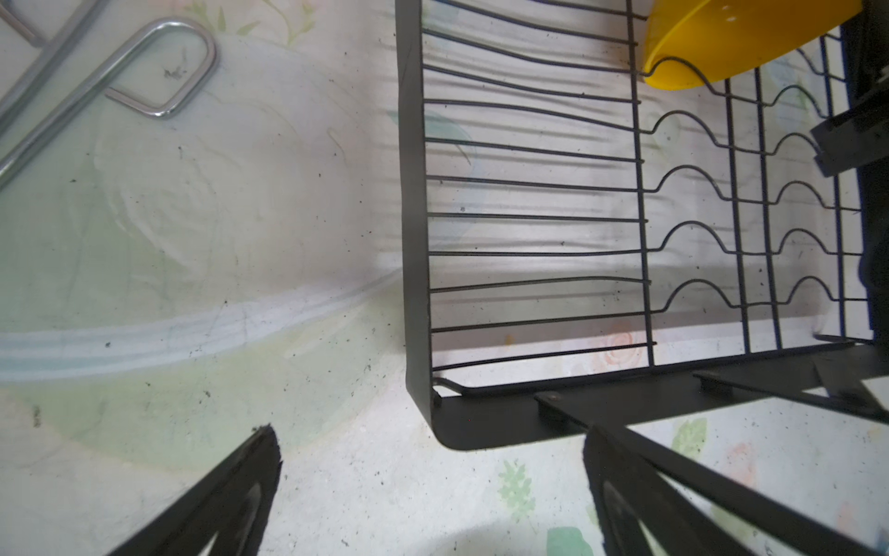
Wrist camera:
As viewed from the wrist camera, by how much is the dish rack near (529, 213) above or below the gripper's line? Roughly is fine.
up: 29 millimeters

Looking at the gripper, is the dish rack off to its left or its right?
right

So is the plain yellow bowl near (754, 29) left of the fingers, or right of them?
right

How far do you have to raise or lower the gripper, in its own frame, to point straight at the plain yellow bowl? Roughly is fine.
up: 123 millimeters

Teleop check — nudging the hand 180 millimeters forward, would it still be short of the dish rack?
no

